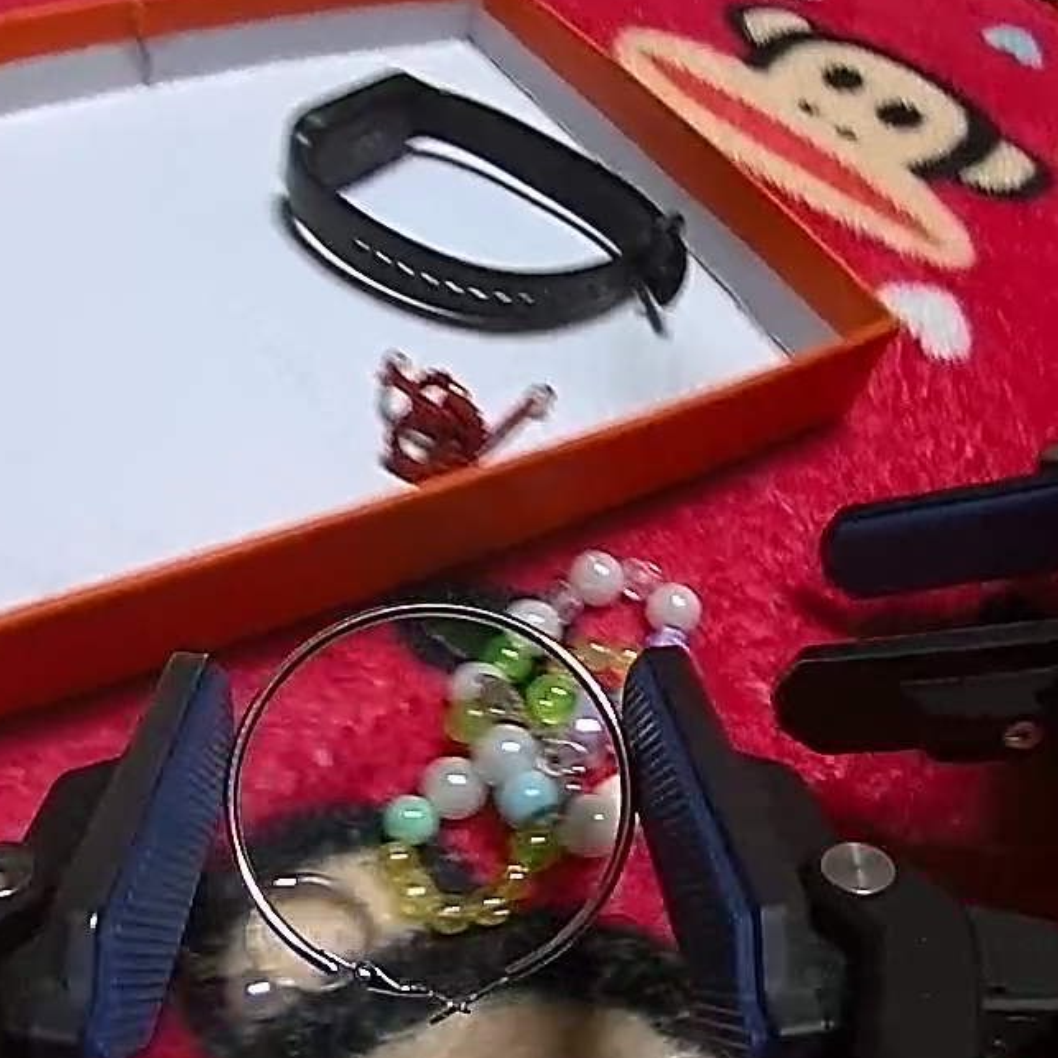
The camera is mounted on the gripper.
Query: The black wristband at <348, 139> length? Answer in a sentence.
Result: At full length, the black wristband at <348, 139> measures close to 10.1 centimetres.
